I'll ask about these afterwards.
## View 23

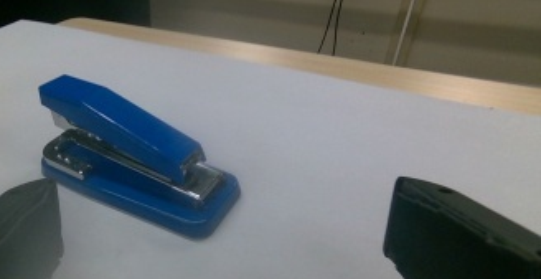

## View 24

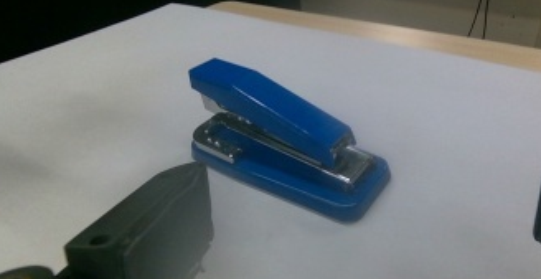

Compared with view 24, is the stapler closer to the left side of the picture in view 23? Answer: Yes
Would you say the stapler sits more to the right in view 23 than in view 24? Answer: No
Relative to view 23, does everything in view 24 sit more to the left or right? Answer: Right
